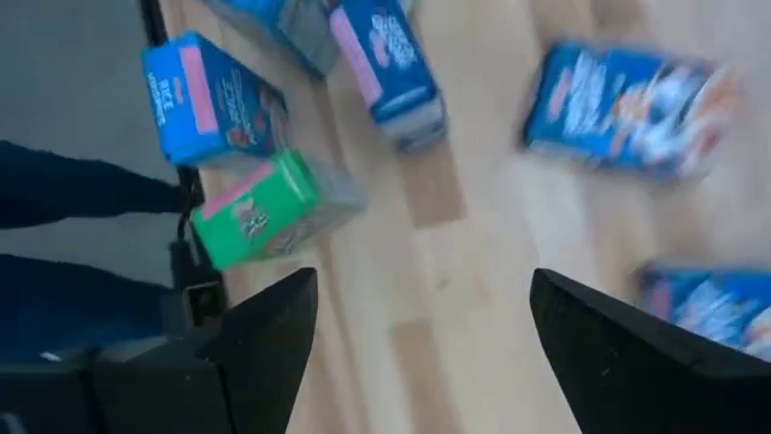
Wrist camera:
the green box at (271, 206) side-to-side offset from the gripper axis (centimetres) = 8 left
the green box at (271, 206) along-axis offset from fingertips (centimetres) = 11
